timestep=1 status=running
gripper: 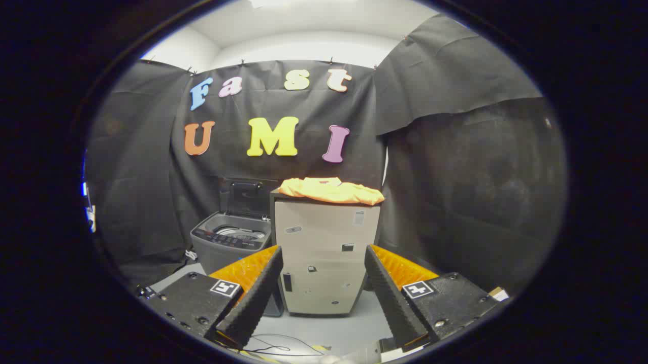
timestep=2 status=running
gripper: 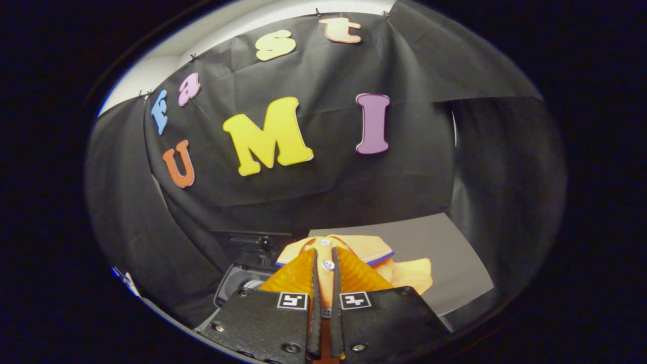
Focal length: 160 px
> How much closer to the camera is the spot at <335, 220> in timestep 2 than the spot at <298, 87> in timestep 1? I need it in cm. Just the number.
21.4
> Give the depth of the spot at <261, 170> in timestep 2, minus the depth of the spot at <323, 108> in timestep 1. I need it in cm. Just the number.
-37.5
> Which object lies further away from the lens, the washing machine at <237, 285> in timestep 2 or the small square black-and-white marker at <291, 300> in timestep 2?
washing machine
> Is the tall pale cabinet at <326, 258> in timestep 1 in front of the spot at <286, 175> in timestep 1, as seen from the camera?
Yes
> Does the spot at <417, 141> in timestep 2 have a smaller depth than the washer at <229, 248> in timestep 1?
No
